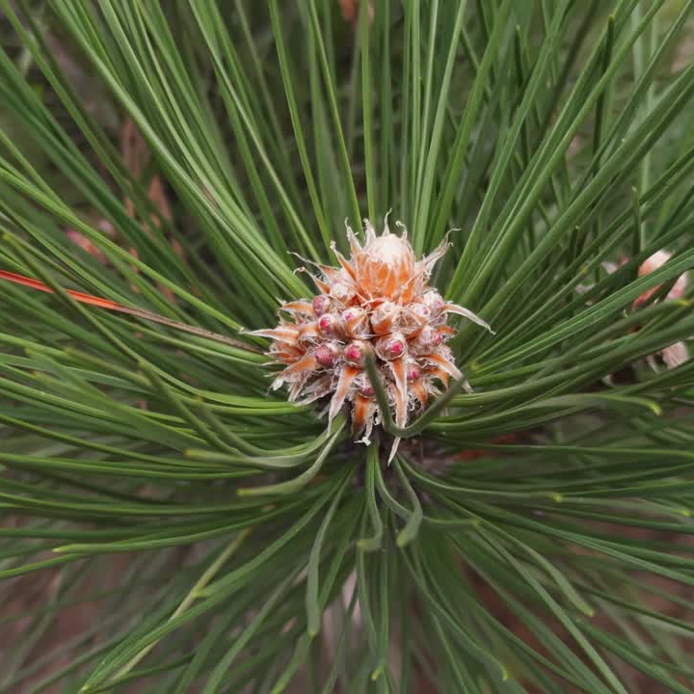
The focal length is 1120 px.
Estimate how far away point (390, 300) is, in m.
0.161
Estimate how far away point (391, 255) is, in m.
0.159
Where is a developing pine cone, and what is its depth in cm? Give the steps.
Location: (368, 326)
Opposite edges: (306, 400), (447, 245)
Size in the image = √((447 - 306)² + (400 - 245)²) = 210 px
True size ≈ 3.0 cm
Depth = focal length × true size / size in the image = 1120 × 3.0 / 210 = 16.0 cm
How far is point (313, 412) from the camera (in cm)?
17.4
